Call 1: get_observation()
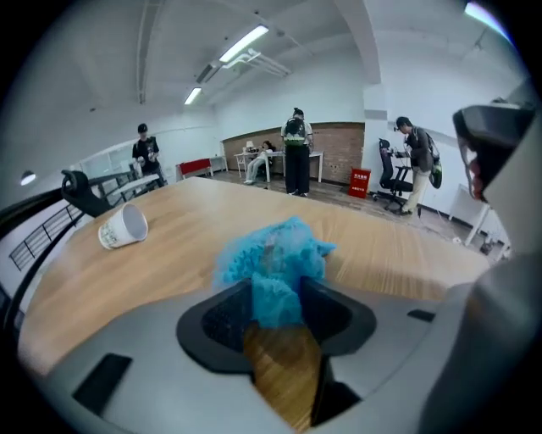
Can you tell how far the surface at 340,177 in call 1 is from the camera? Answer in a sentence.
The camera's distance to the surface at 340,177 in call 1 comes out to 2.70m.
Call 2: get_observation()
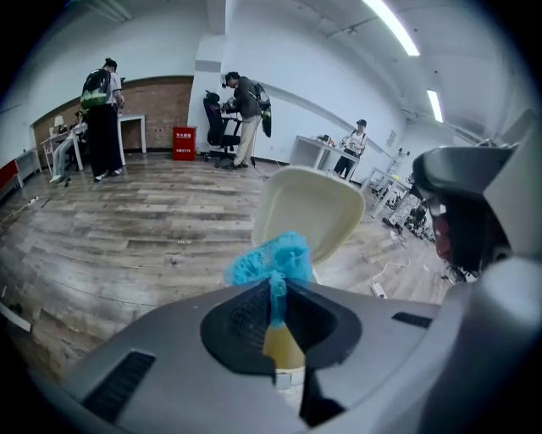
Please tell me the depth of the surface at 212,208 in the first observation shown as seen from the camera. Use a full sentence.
The camera is separated from the surface at 212,208 in the first observation shown by 0.29m.
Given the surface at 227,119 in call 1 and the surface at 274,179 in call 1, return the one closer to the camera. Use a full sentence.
Comparing how far the surface at 227,119 in call 1 and the surface at 274,179 in call 1 are from the camera, the nearer is the surface at 274,179 in call 1.
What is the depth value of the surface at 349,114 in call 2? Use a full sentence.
The surface at 349,114 in call 2 has a depth from the camera of 2.20m.
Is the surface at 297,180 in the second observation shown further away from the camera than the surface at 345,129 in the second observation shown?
No.
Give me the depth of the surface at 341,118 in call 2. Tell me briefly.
The surface at 341,118 in call 2 sits 2.24m from the camera.
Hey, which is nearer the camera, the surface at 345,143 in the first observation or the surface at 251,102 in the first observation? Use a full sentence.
Comparing how far the surface at 345,143 in the first observation and the surface at 251,102 in the first observation are from the camera, the nearer is the surface at 345,143 in the first observation.
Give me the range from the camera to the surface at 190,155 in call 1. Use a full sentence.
The camera is separated from the surface at 190,155 in call 1 by 4.38m.
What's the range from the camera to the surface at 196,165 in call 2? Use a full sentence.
Relative to the camera, the surface at 196,165 in call 2 sits at a depth of 1.63m.
